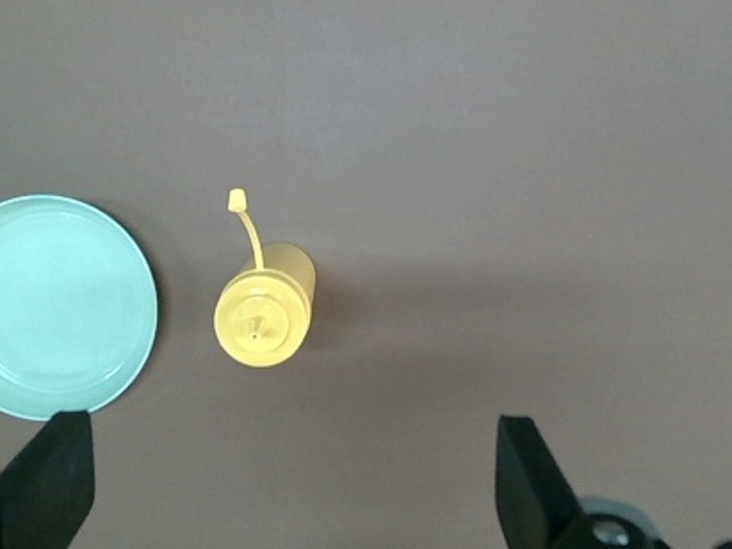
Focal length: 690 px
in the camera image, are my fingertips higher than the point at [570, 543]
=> Yes
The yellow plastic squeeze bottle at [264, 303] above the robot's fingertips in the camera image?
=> Yes
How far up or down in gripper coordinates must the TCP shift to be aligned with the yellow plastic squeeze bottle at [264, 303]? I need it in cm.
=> 5.1 cm down
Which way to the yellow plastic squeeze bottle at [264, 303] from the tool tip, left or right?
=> Left
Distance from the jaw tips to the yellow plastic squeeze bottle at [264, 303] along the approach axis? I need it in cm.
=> Around 27.5 cm
